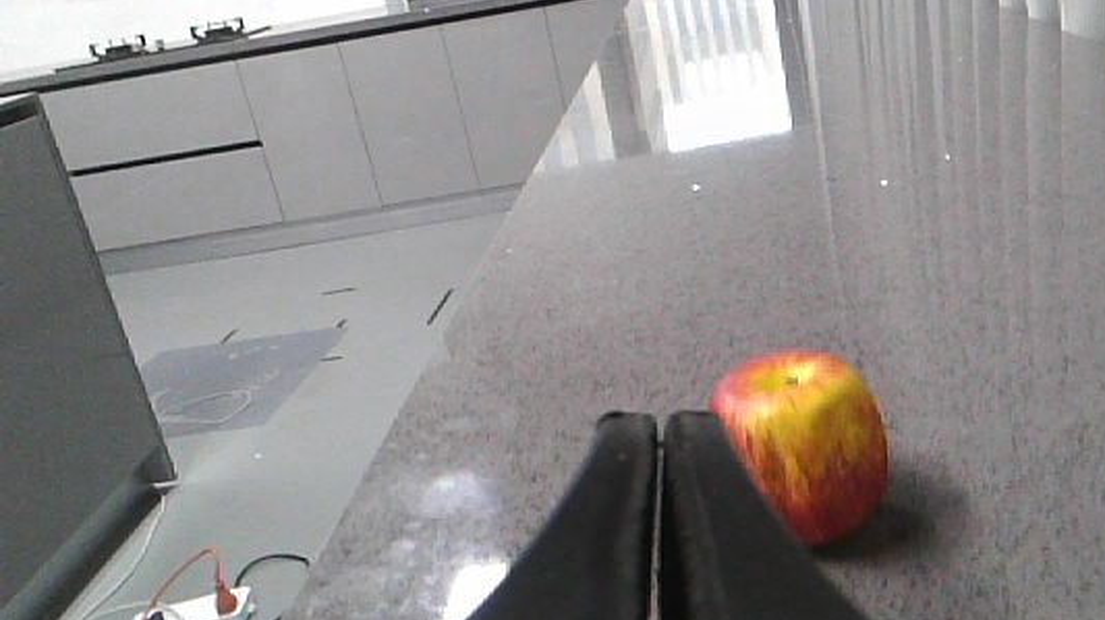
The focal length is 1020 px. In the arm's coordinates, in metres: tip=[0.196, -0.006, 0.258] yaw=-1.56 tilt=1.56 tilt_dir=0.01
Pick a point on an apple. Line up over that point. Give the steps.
Apple: pixel (803, 442)
Where the gripper would land: below the image
Offset right in the image: about 0.029 m
Offset up in the image: about 0.230 m
Image right, in the arm's axes = (cos(yaw), sin(yaw)) = (cos(-1.56), sin(-1.56)) = (0.011, -1.000)
Image up, in the arm's axes = (-sin(yaw), cos(yaw)) = (1.000, 0.011)
Move = offset right * image right + offset up * image up = 0.029 * (0.011, -1.000) + 0.230 * (1.000, 0.011) = (0.230, -0.026) m
New position = tip + move = (0.196, -0.006) + (0.230, -0.026) = (0.426, -0.032) m
Length of the move = sqrt(0.230^2 + (-0.026)^2) = 0.231 m
Lined up to begin with (within 0.02 m)? 0.231 >= 0.02, so no
